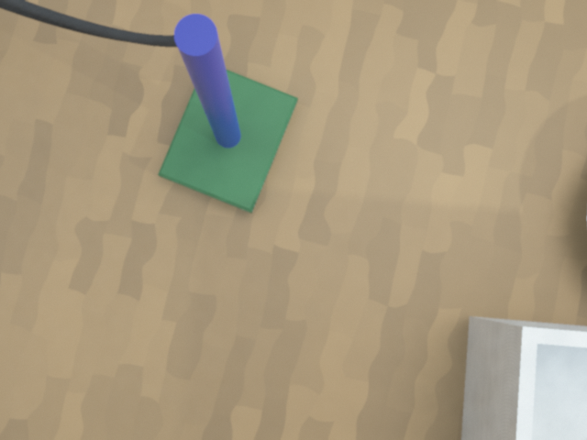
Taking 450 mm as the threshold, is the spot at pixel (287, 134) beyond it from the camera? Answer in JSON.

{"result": true}

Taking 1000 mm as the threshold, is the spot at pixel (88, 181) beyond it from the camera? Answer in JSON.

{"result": false}

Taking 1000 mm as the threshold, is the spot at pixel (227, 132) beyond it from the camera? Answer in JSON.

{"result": false}

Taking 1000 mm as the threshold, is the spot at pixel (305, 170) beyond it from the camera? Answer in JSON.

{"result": false}

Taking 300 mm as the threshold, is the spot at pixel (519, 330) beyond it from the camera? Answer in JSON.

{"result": true}

